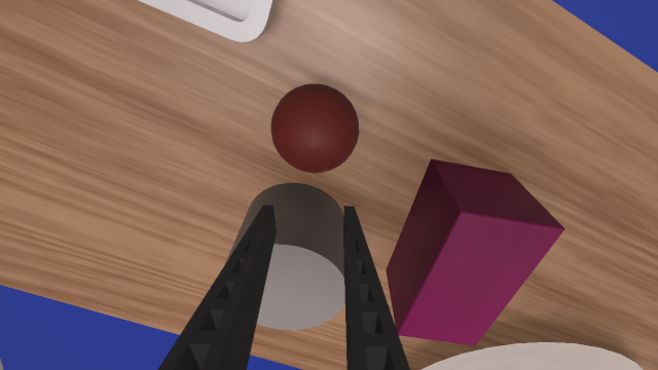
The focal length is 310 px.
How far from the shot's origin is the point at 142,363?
289mm

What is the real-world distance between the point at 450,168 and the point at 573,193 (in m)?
0.080

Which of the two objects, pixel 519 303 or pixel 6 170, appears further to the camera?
pixel 519 303

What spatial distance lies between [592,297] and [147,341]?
14.17 inches

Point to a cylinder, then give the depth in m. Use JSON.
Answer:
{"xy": [301, 257], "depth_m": 0.137}

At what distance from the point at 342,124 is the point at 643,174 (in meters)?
0.176

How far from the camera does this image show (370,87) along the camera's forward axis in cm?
14.8

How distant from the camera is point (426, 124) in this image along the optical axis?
158 mm

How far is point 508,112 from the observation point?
0.502 ft

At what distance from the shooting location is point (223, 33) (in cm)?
12.6

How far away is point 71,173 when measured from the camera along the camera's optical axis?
17.8cm

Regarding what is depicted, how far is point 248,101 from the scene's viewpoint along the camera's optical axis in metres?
0.153

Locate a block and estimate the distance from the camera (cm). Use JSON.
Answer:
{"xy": [465, 252], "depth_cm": 13.8}

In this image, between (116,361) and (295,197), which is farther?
(116,361)

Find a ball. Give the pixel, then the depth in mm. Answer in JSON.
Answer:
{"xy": [315, 127], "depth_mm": 120}

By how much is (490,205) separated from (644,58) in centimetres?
9.8

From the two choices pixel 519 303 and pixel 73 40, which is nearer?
pixel 73 40

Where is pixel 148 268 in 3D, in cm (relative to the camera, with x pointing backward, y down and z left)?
(-21.9, 6.0, 12.9)

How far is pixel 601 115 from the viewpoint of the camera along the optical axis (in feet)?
0.501

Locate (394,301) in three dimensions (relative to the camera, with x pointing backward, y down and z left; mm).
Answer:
(-186, 71, -40)
